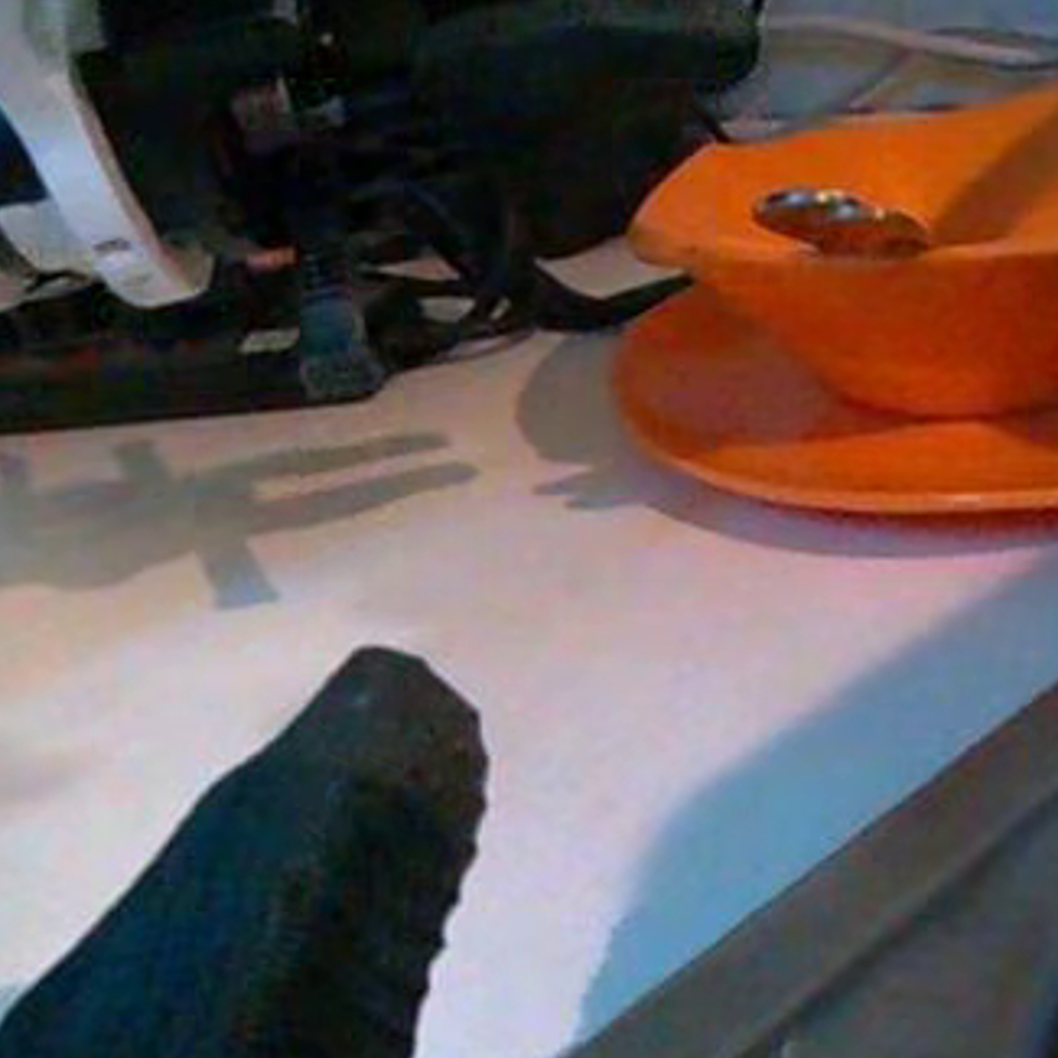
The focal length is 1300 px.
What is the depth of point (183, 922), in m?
0.07
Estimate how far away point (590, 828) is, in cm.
22.0
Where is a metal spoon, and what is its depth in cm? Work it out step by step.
Pixel: (828, 216)
Opposite edges: (756, 215), (921, 228)
Size in pixels = sqrt((921 - 756)^2 + (228 - 215)^2) = 166 px
Actual size ≈ 3.1 cm
Distance from the camera = focal length * actual size / size in pixels = 1300 * 3.1 / 166 = 24.3 cm
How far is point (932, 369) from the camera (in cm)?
30.6
